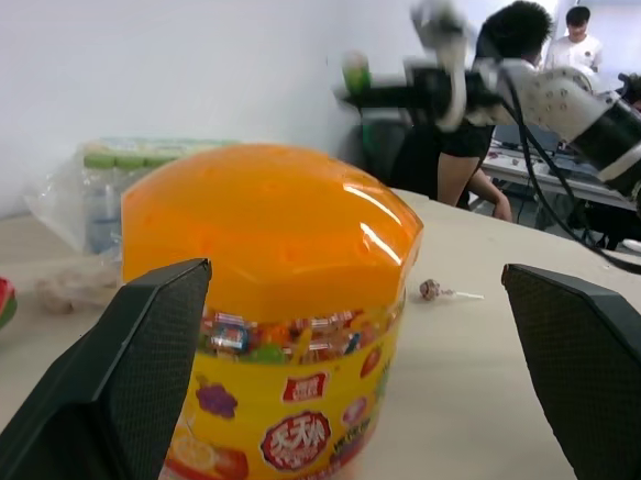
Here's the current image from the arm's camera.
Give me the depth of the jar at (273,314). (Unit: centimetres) 14.5 cm
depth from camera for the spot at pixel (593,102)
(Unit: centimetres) 35.9 cm
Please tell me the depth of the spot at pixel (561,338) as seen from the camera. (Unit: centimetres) 7.8 cm
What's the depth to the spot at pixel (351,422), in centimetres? 18.7 cm
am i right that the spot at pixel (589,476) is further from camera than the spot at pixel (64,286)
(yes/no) No
